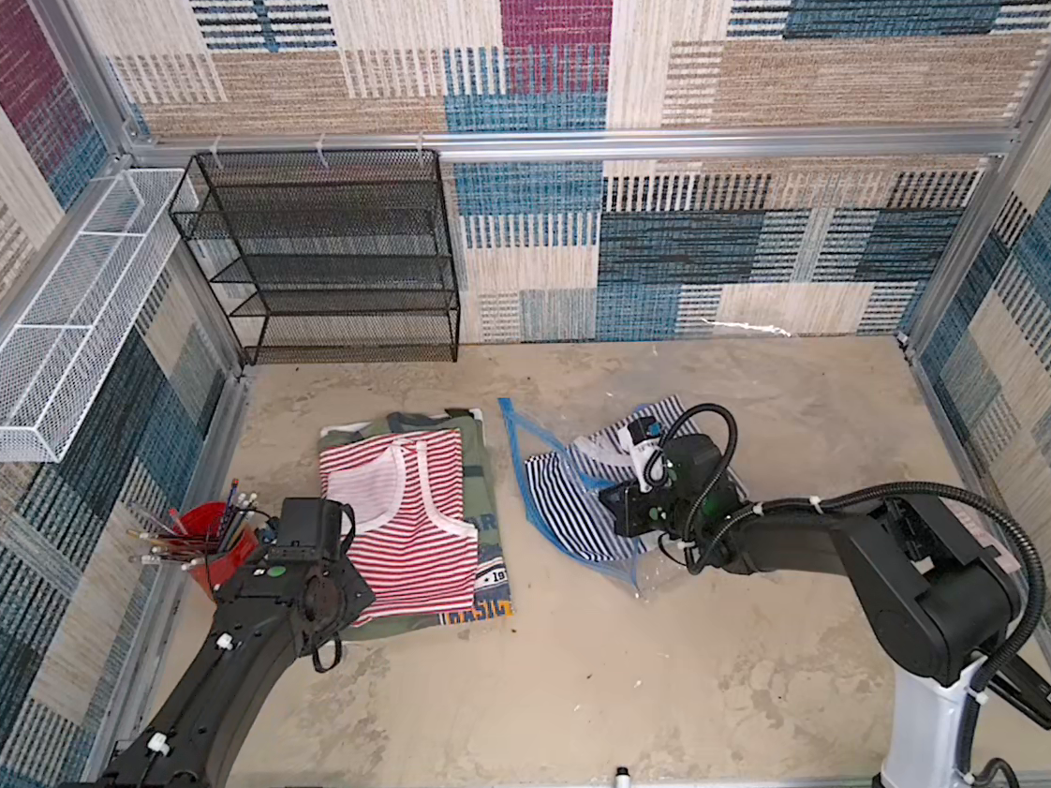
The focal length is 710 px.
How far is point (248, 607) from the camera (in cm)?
57.9
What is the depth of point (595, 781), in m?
0.81
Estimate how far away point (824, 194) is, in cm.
105.8
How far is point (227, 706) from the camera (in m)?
0.48
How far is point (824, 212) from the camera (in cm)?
107.8
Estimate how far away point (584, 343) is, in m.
1.26
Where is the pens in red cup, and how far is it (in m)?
(176, 547), 0.871 m
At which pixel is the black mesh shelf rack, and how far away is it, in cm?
(307, 249), 111.1 cm
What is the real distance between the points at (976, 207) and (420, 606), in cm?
97.0
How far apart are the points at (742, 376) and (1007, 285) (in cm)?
39.4
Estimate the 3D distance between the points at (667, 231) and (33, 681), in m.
1.00
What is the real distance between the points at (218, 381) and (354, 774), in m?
0.73
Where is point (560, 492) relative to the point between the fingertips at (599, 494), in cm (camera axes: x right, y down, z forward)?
-5.3, 0.2, 4.4
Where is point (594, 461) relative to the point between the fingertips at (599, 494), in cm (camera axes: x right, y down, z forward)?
-0.2, -4.2, 6.9
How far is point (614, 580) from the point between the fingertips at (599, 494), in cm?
12.4
